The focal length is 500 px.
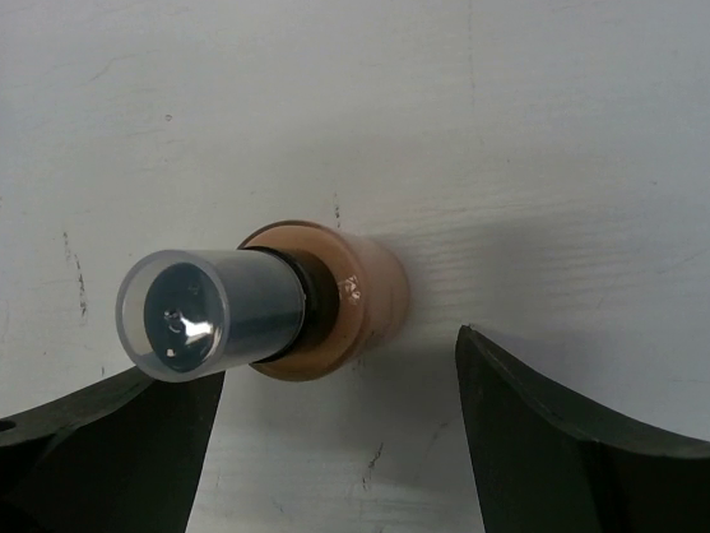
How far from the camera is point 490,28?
15.3 cm

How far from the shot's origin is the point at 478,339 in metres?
0.14

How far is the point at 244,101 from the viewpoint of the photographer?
0.17m

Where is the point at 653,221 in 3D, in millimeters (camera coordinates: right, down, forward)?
(84, -13, 138)

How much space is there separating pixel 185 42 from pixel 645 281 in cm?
17.1

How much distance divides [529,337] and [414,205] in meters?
0.05

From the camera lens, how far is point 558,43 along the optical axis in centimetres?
14.7

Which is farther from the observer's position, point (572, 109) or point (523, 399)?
point (572, 109)

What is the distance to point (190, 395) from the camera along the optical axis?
120 millimetres

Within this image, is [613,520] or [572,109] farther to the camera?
[572,109]

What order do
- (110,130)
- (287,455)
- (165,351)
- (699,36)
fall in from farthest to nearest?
(110,130) > (287,455) > (699,36) > (165,351)

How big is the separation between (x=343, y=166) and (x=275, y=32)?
5.3 centimetres

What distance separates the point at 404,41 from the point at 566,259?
84 mm

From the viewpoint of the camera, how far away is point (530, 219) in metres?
0.15

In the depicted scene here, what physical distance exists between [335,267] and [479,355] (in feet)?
0.15

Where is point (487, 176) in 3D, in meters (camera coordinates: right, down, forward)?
(0.040, -0.027, 0.151)

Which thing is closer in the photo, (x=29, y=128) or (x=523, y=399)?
(x=523, y=399)

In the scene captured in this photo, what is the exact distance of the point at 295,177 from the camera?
168mm

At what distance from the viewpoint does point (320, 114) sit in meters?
0.17

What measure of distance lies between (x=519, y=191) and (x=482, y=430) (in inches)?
2.78

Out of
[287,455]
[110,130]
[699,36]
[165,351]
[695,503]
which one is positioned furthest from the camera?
[110,130]

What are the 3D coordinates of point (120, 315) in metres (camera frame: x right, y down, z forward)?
(-0.036, 0.008, 0.076)

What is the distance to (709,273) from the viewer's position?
13.4 cm
